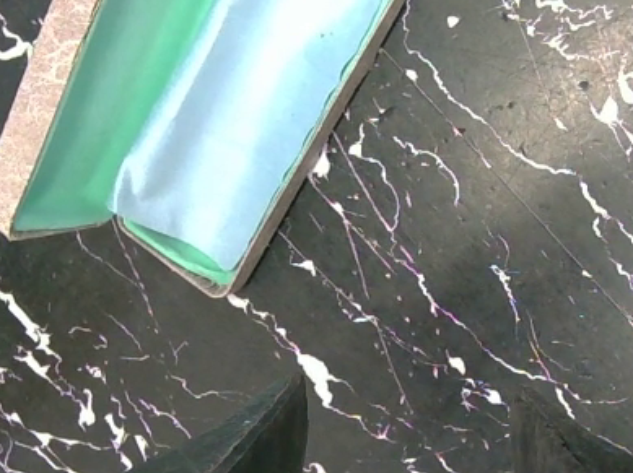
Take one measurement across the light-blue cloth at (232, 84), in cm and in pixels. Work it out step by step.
True size ≈ 5.9 cm
Opposite edges: (185, 59), (313, 129)
Size in pixels = √((313 - 185)² + (129 - 59)²) = 146 px
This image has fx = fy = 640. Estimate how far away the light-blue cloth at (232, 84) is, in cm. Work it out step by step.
Distance from the camera = focal length × true size / size in pixels = 640 × 5.9 / 146 = 25.9 cm
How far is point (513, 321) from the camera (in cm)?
28.2
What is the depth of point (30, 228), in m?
0.242
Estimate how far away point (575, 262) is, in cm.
27.1
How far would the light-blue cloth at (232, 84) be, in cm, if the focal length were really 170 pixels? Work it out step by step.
Distance from the camera = focal length × true size / size in pixels = 170 × 5.9 / 146 = 6.9 cm
